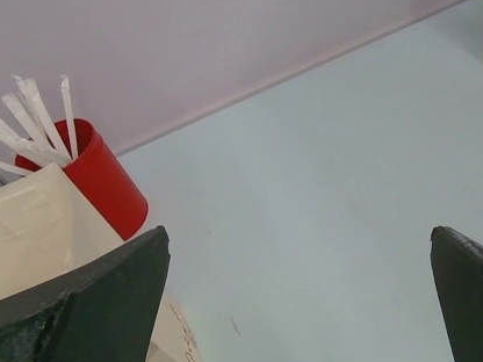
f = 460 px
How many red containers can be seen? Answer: There is one red container.
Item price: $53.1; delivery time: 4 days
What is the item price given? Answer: The item price is $53.1.
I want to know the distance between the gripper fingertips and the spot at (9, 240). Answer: 327 millimetres.
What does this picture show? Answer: A pale tabletop with a red cylindrical cup of white sticks next to a cream-coloured object at the left, with dark gripper fingers at the lower edges.
